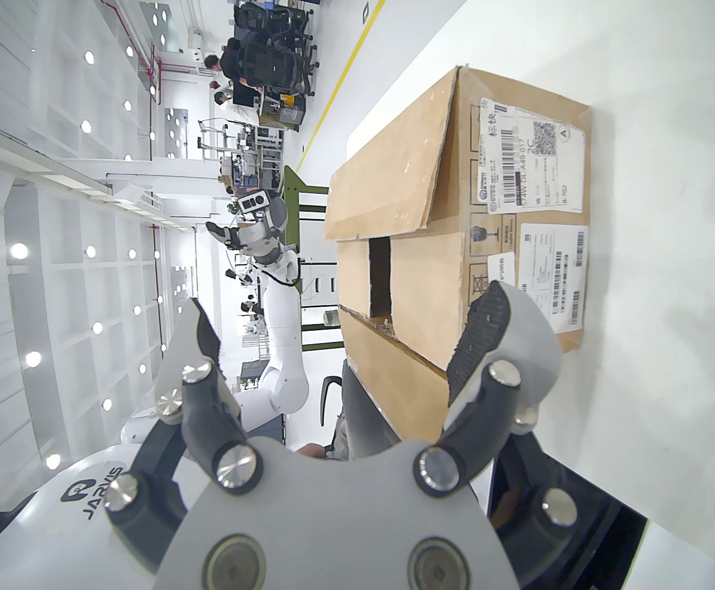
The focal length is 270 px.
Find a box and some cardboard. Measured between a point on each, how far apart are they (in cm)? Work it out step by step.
Box: pixel (413, 228), depth ≈ 21.6 cm
Cardboard: pixel (408, 187), depth ≈ 23.1 cm
Gap across the image ≈ 3.9 cm
Depth gap = 23.1 - 21.6 = 1.5 cm
Total distance = √(gap across the image² + depth gap²) = √(3.9² + 1.5²) = 4.2 cm
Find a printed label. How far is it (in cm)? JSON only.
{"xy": [552, 252], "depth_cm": 22.9}
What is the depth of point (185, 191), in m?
5.402
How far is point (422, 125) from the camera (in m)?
0.218
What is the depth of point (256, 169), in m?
5.065
